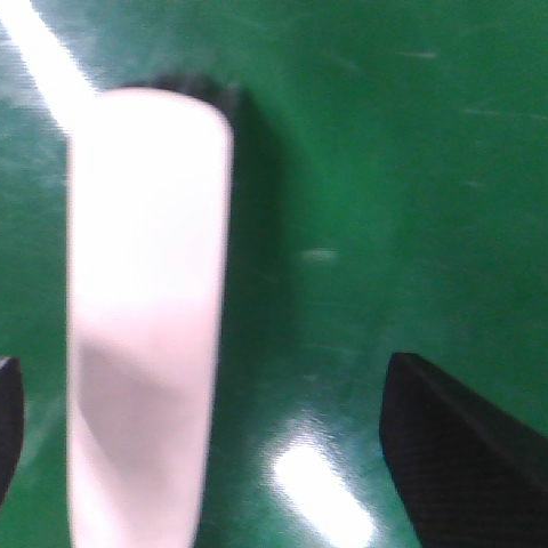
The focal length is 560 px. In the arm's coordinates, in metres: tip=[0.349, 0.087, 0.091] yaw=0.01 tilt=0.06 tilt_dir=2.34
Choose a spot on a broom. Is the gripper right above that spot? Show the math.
Broom: at (147, 285)
Going straight down, the gripper lands at: (207, 339)
Offset right in the picture ≈ -0.015 m
Offset up in the picture ≈ 0.014 m
Picture right, in the arm's axes = (cos(yaw), sin(yaw)) = (cos(0.01), sin(0.01)) = (1.000, 0.010)
Picture up, in the arm's axes = (-sin(yaw), cos(yaw)) = (-0.010, 1.000)
Move = offset right × picture right + offset up × picture up = -0.015 × (1.000, 0.010) + 0.014 × (-0.010, 1.000) = (-0.015, 0.014) m
Goal = tip + move = (0.349, 0.087) + (-0.015, 0.014) = (0.334, 0.101) m
Length of the move = √((-0.015)² + 0.014²) = 0.021 m
Lined up (within 0.02 m)? 0.021 ≥ 0.02, so no
